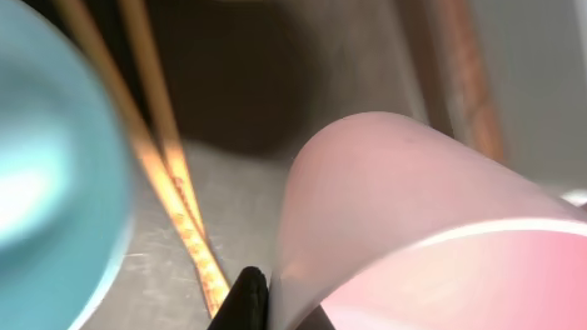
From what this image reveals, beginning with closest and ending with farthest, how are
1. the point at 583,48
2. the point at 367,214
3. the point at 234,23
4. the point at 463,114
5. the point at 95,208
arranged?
the point at 367,214 < the point at 95,208 < the point at 234,23 < the point at 583,48 < the point at 463,114

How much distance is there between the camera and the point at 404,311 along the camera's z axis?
117mm

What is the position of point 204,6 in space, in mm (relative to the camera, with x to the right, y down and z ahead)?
(-35, -62, 155)

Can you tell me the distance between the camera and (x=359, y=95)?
196mm

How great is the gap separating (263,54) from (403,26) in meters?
0.075

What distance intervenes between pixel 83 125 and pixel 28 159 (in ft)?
0.080

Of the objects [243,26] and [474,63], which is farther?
[474,63]

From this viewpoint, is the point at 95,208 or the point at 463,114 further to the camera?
the point at 463,114

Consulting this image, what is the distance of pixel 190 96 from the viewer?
160 millimetres

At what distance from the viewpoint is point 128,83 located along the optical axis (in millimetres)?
146

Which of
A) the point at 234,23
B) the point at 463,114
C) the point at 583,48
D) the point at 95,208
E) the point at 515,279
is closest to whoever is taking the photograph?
the point at 515,279

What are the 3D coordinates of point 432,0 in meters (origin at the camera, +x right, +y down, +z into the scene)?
(0.067, -0.080, 0.197)

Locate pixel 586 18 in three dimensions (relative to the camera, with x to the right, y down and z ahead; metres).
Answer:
(0.123, -0.062, 0.175)

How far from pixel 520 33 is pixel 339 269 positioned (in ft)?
0.621

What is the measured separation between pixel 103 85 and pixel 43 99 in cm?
2.1

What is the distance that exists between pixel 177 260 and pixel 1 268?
6.3cm

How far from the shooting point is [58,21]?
133 mm

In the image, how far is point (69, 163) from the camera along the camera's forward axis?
0.457ft

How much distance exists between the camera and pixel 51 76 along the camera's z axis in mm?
126

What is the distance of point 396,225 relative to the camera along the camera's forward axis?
65 millimetres

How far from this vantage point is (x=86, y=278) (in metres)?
0.118

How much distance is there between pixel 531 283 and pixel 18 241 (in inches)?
6.20

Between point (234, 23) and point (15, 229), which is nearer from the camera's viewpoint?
point (15, 229)
